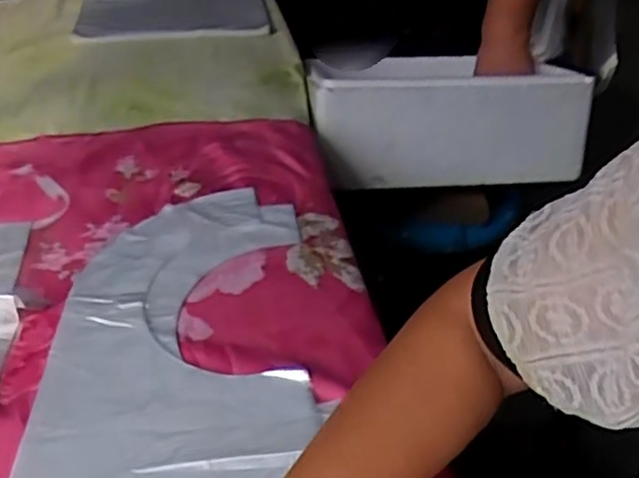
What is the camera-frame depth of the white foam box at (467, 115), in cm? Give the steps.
Opposite edges: (315, 124), (589, 119)
Physical size across the view ≈ 35.3 cm
Size in pixels = √((589 - 315)² + (124 - 119)²) = 274 px
Focal length ≈ 670 px
Depth = focal length · physical size / size in pixels = 670 · 35.3 / 274 = 86.3 cm
